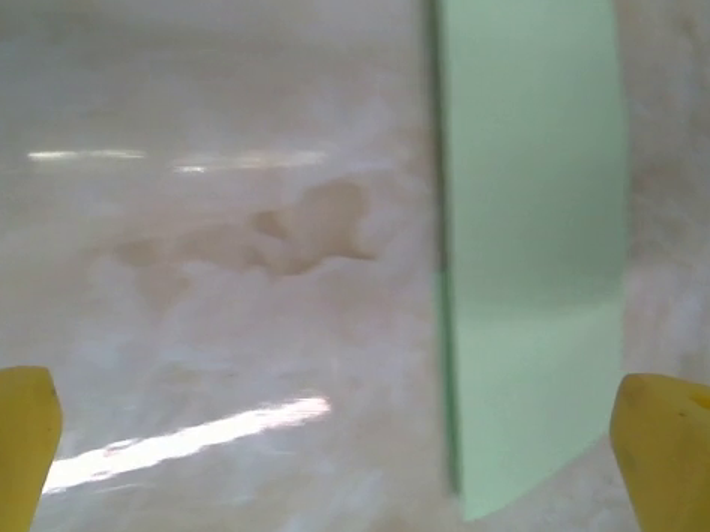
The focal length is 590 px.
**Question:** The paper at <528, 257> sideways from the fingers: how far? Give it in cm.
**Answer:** right by 7.4

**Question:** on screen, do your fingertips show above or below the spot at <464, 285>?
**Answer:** below

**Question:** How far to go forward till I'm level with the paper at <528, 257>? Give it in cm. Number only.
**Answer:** 12.5

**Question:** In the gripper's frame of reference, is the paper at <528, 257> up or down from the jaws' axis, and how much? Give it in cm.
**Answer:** down by 5.4

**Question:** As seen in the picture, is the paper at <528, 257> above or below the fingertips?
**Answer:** above

